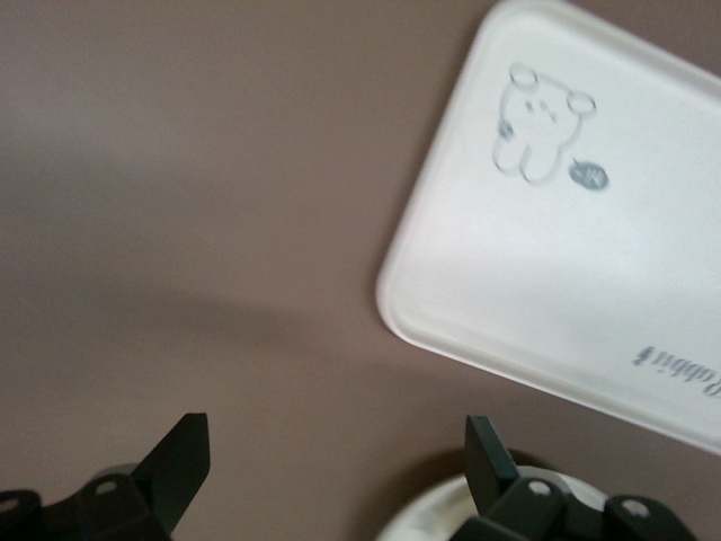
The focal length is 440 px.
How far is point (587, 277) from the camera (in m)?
0.29
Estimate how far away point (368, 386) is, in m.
0.29
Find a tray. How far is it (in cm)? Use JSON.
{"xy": [562, 272], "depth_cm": 28.4}
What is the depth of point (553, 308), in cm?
28.8
